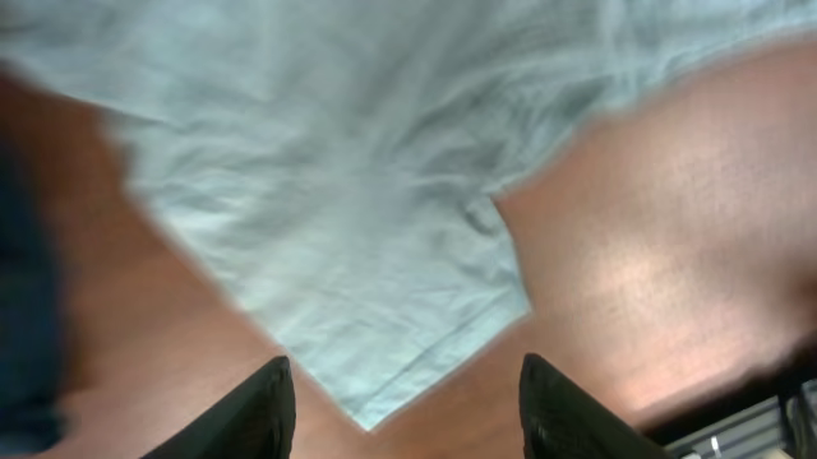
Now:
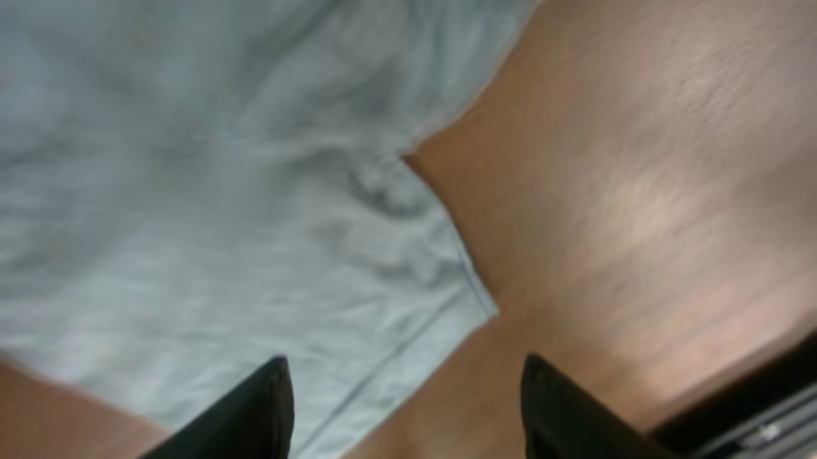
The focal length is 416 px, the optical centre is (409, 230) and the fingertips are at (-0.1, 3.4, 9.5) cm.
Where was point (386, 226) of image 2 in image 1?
[472, 237]
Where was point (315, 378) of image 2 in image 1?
[398, 339]
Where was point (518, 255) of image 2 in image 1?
[550, 273]
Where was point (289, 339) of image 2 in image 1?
[389, 307]
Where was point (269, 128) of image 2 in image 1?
[415, 165]
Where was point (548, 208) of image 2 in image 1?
[573, 244]
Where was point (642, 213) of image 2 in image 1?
[634, 258]
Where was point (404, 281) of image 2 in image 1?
[475, 277]
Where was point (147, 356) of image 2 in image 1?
[296, 301]
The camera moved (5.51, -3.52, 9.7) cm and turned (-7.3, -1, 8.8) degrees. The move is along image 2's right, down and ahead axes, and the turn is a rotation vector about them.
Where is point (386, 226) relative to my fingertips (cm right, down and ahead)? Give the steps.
In image 1: (472, 237)
Lens distortion: small
With the camera's turn undone = (472, 237) rotated by (7.3, 1, -8.8) degrees = (476, 174)
Parallax in x = 476 − 386 = 90 px
Pixels from centre = 476 − 409 = 67 px
Depth = (focal length × move right − pixels from centre × move ahead) ÷ parallax = (416 × 5.51 − 67 × 9.7) ÷ 90 = (2292.16 − 649.9) ÷ 90 = 1642.26 ÷ 90 = 18.2 cm
Right of the camera = (x − centre x) × depth ÷ focal length = (386 − 409) × 18.2 ÷ 416 = -1.0 cm
Down from the camera = (y − centre y) × depth ÷ focal length = (226 − 230) × 18.2 ÷ 416 = -0.2 cm
From the fingertips = (right, down, depth) − fingertips = (-1.0, -0.2, 18.2) − (-0.1, 3.4, 9.5) = (-0.9, -3.6, 8.7) cm
Would the fingertips close on that exact spot? no
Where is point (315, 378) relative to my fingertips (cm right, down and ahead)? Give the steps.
In image 1: (398, 339)
Lens distortion: small
With the camera's turn undone = (398, 339) rotated by (7.3, 1, -8.8) degrees = (418, 284)
Parallax in x = 418 − 315 = 103 px
Pixels from centre = 418 − 409 = 9 px
Depth = (focal length × move right − pixels from centre × move ahead) ÷ parallax = (416 × 5.51 − 9 × 9.7) ÷ 103 = (2292.16 − 87.3) ÷ 103 = 2204.86 ÷ 103 = 21.4 cm
Right of the camera = (x − centre x) × depth ÷ focal length = (315 − 409) × 21.4 ÷ 416 = -4.8 cm
Down from the camera = (y − centre y) × depth ÷ focal length = (378 − 230) × 21.4 ÷ 416 = 7.6 cm
From the fingertips = (right, down, depth) − fingertips = (-4.8, 7.6, 21.4) − (-0.1, 3.4, 9.5) = (-4.7, 4.2, 11.9) cm
Would the fingertips close on that exact spot? no
